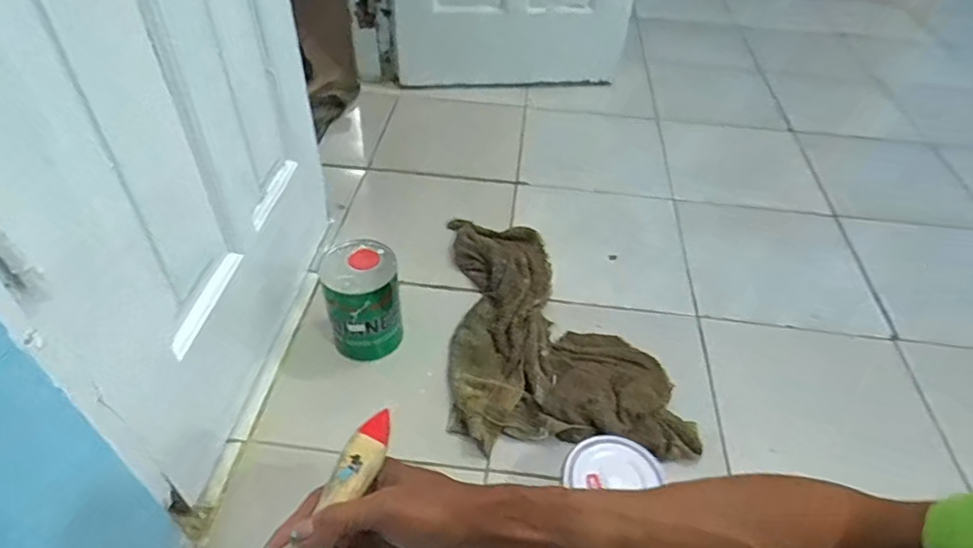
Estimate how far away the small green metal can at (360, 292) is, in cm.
78.7
